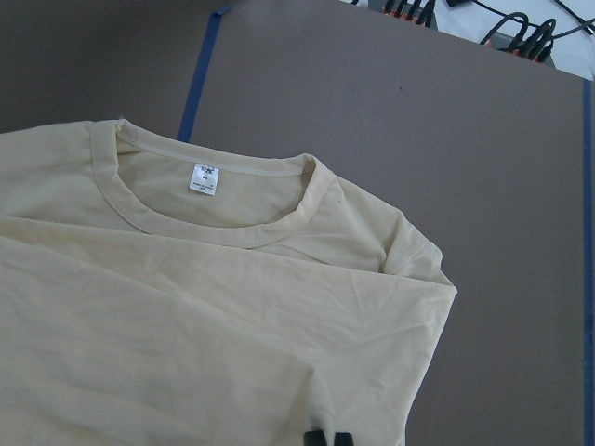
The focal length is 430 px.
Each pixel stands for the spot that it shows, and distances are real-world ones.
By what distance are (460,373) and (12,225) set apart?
370mm

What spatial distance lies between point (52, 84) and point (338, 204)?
0.25 metres

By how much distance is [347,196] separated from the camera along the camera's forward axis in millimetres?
378

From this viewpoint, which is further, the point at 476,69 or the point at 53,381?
the point at 476,69

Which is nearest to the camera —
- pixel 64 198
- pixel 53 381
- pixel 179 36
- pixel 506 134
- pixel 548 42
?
pixel 53 381

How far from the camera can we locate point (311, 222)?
365mm

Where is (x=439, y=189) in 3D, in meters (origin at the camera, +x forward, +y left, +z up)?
(0.402, -0.131, 0.034)

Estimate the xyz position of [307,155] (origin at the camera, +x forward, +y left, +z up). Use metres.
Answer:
(0.376, -0.008, 0.061)

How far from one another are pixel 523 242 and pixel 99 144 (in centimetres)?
38.3

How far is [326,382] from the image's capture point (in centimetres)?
33.6

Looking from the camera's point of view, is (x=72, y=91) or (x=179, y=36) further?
(x=179, y=36)

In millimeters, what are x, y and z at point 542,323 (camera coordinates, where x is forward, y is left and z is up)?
(394, -223, -90)

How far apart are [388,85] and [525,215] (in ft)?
0.60

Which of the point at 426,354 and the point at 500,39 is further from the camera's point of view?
the point at 500,39

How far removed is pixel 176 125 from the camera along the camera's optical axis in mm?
358

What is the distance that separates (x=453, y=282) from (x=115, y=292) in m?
0.28

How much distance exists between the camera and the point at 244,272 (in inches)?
13.50

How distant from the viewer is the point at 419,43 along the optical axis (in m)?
0.43

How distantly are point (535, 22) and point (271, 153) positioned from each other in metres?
0.50

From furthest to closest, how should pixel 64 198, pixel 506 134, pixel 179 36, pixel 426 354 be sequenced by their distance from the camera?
1. pixel 506 134
2. pixel 179 36
3. pixel 426 354
4. pixel 64 198

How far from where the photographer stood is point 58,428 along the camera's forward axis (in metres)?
0.26

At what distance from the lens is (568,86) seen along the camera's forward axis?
46.7 centimetres

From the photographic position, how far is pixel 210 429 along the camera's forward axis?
0.905 ft
